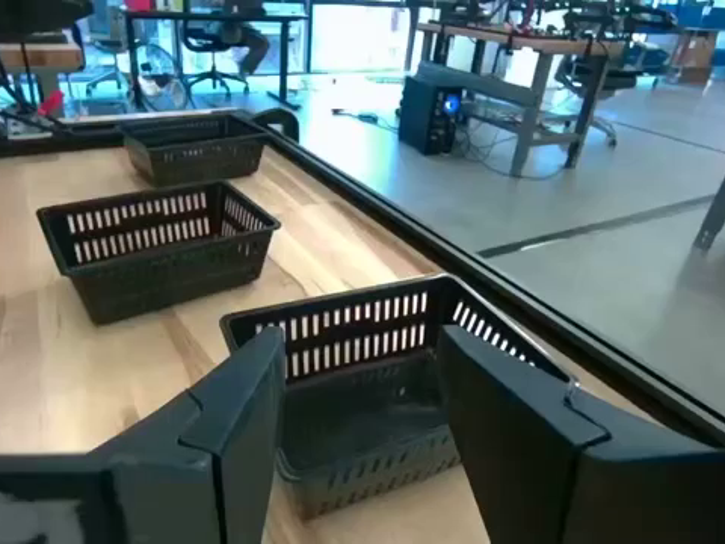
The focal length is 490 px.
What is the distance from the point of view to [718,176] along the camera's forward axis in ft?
11.91

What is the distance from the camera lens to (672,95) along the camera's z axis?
212.74 inches

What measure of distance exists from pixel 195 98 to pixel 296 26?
1389 mm

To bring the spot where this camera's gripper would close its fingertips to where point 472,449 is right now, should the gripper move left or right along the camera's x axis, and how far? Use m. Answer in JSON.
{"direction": "right", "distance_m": 0.018}

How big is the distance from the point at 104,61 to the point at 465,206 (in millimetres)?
2998

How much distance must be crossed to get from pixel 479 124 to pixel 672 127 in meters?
1.84

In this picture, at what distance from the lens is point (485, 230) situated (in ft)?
8.26

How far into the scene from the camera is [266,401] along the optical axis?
0.280 ft

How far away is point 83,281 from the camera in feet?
0.97

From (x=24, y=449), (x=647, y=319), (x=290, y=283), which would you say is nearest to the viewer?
(x=24, y=449)

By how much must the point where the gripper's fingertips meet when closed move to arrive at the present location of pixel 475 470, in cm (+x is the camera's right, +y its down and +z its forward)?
(1.8, 1.8, -2.0)

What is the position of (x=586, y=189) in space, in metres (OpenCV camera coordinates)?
(1.389, -0.513, 3.159)

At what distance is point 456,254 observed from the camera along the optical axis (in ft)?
1.44

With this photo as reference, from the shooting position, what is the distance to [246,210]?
40.6cm

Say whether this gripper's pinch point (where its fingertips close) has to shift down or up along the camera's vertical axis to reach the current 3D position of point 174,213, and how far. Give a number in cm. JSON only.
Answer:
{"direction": "up", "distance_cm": 6.9}

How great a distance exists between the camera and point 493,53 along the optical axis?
3.75 m

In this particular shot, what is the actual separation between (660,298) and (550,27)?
2278 millimetres

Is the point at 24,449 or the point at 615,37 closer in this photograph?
the point at 24,449

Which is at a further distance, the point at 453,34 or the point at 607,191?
the point at 453,34

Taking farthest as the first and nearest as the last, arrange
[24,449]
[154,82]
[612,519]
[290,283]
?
[154,82] → [290,283] → [24,449] → [612,519]

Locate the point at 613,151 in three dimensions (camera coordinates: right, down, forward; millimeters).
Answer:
(1965, -943, 3991)

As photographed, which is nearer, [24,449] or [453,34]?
[24,449]

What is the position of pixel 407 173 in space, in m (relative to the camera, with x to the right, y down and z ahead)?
(0.276, -0.627, 3.150)

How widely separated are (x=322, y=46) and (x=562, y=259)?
371.9 centimetres

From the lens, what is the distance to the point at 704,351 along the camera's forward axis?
71.88 inches

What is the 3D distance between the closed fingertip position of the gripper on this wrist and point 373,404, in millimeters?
195

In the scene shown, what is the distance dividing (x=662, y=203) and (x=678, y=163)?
3.313 feet
